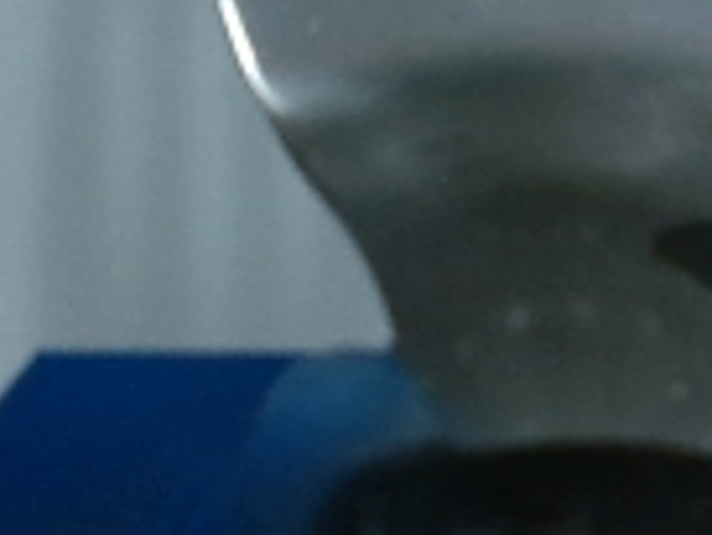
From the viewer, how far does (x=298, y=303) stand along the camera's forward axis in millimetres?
196

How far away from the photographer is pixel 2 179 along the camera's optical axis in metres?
0.21

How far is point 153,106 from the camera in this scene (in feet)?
0.71

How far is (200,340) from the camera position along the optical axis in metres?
0.20

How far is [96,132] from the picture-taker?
0.702 ft

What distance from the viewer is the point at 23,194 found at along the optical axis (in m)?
0.21

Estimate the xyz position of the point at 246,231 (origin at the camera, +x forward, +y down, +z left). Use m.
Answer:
(0.203, -0.005, 0.014)

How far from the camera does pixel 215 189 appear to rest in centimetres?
20.7

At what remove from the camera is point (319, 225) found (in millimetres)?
202

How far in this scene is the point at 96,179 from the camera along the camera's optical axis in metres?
0.21
